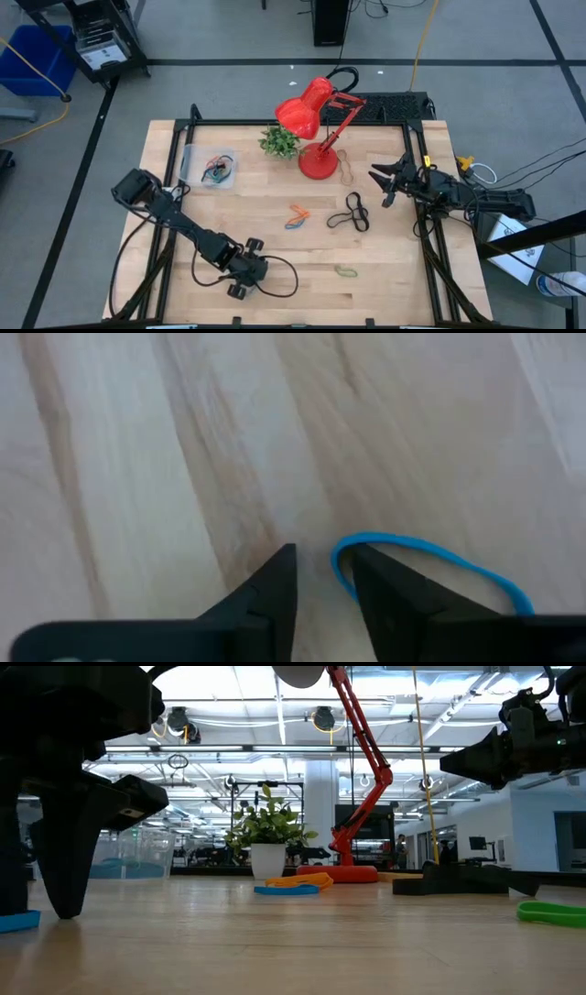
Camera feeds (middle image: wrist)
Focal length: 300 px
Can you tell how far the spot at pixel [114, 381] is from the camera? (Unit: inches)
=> 4.4 inches
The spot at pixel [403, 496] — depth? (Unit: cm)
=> 11.4 centimeters
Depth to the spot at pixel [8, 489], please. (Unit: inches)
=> 4.2 inches
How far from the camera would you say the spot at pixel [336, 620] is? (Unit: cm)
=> 10.9 centimeters
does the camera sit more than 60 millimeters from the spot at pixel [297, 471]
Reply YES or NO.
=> YES
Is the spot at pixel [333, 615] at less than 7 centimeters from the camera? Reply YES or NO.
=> NO
